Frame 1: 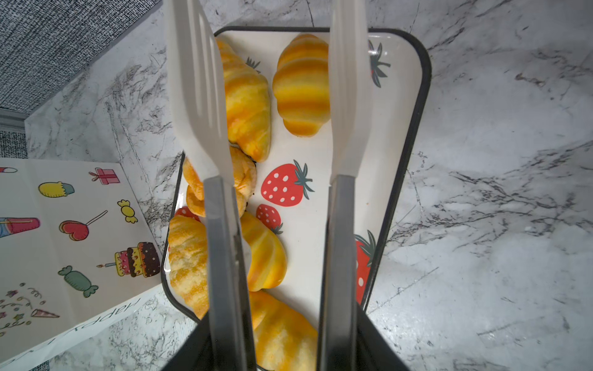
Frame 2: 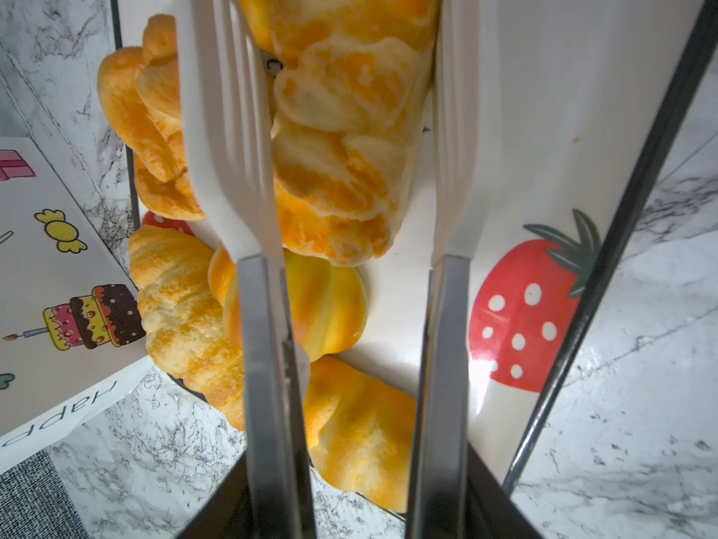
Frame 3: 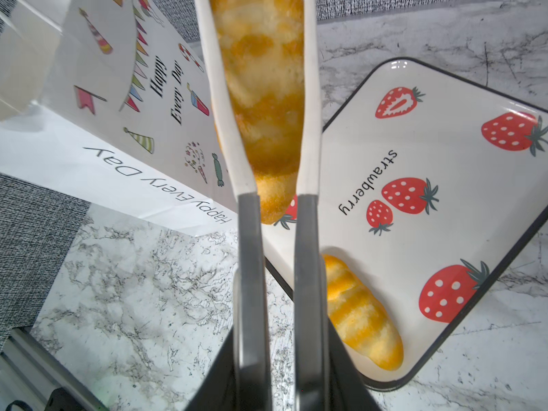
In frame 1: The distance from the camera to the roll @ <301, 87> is 7 inches.
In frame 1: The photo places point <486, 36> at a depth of 7 inches.
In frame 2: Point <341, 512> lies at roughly 9 inches from the camera.
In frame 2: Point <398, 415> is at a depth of 6 inches.
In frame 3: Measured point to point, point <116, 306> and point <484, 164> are 24 inches apart.
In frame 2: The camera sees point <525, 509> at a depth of 7 inches.
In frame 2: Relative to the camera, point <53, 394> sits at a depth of 8 inches.
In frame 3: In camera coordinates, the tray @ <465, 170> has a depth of 11 inches.
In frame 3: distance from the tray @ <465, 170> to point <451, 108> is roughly 3 inches
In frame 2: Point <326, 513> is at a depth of 9 inches.
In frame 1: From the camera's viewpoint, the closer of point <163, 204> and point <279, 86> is point <279, 86>.
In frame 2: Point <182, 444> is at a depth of 12 inches.
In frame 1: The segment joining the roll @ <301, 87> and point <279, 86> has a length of 1 inch.
